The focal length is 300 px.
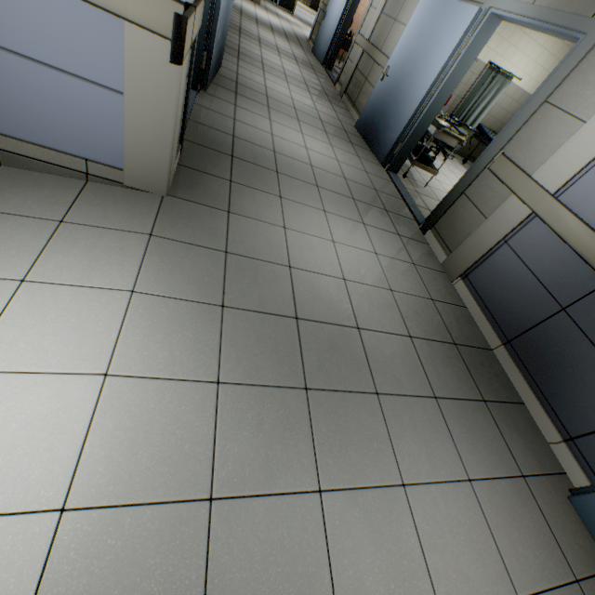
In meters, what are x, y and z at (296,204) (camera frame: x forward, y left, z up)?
(3.00, 0.01, 0.93)

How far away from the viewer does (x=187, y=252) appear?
79.0 inches

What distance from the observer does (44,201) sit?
1900 millimetres

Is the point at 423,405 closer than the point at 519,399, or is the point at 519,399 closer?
the point at 423,405

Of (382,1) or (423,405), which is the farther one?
(382,1)

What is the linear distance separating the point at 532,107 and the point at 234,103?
3450mm

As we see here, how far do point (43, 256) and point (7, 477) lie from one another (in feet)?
3.67

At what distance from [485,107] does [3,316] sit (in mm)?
9066

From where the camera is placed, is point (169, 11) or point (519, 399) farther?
point (519, 399)

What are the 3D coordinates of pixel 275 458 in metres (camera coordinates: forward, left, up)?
(1.41, 0.10, -0.76)

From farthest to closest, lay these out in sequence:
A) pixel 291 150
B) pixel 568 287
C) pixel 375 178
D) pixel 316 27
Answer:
pixel 316 27
pixel 375 178
pixel 291 150
pixel 568 287

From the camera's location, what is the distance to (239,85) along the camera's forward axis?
465 centimetres

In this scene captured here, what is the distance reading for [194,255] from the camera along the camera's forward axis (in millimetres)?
2020

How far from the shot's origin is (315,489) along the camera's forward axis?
4.56 feet

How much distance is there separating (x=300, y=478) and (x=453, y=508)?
2.96 ft

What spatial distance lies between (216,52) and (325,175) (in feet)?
7.01

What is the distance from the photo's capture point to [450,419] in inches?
78.9

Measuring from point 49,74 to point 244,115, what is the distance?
8.66 ft

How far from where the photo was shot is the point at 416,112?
14.3 feet

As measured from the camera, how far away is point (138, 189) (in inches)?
87.5

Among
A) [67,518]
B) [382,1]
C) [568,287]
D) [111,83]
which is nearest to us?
[67,518]

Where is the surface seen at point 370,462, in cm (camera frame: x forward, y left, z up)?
(158, -39, -88)

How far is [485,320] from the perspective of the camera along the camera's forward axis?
9.41 ft
